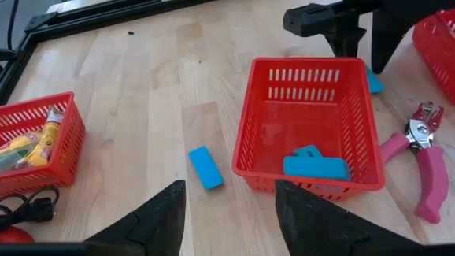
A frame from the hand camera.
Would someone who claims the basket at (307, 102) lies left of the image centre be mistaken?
yes

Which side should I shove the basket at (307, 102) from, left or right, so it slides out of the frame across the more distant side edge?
right

